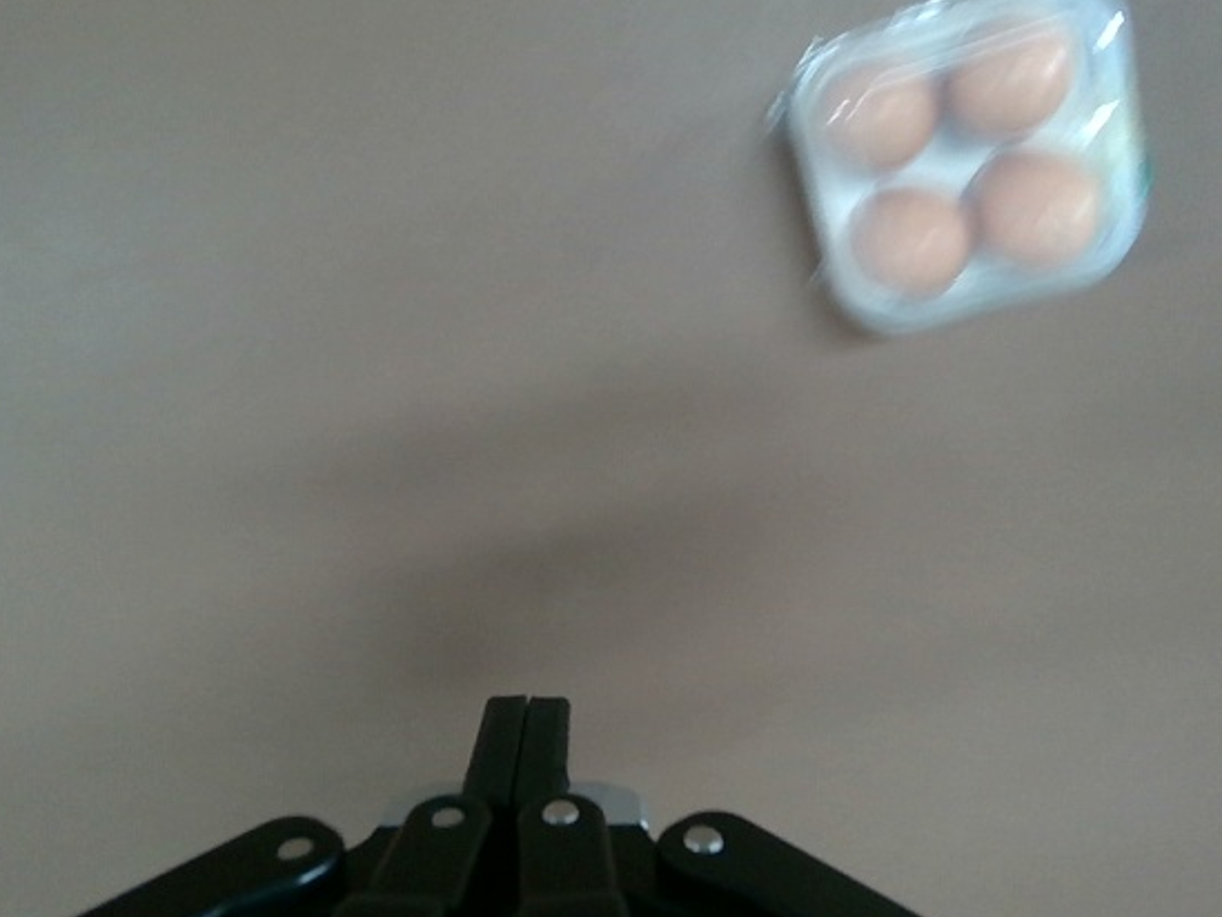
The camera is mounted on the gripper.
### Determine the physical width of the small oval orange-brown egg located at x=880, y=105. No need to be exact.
Somewhere near 39 millimetres.

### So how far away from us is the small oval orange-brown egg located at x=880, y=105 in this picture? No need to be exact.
The depth is 290 millimetres.

